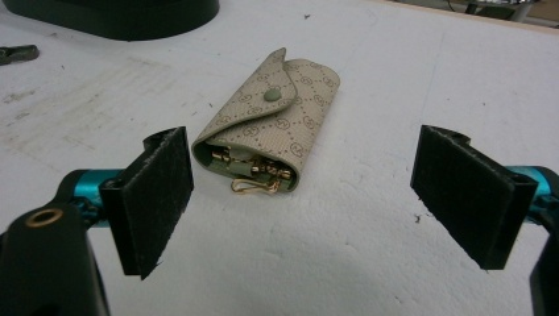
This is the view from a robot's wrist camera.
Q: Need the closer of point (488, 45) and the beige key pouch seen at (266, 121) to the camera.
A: the beige key pouch seen at (266, 121)
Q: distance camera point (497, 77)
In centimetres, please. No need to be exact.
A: 24 centimetres
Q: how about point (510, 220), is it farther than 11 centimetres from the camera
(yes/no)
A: no
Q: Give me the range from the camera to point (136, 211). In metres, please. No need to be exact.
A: 0.07 metres
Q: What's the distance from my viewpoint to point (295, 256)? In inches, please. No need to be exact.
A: 5 inches
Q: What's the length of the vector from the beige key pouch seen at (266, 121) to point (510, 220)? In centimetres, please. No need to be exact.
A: 12 centimetres
